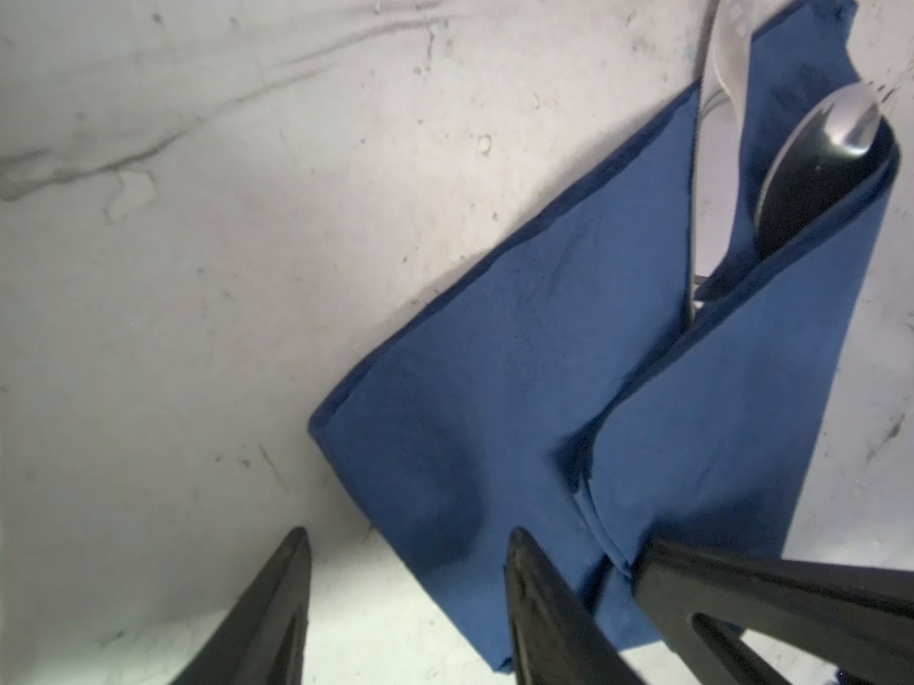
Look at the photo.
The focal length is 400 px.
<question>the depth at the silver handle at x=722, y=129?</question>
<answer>Approximately 11.7 centimetres</answer>
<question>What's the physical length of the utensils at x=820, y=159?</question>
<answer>Approximately 4.8 centimetres</answer>
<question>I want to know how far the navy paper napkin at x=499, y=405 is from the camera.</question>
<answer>Approximately 10.5 centimetres</answer>
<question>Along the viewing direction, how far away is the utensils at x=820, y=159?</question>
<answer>Approximately 12.3 centimetres</answer>
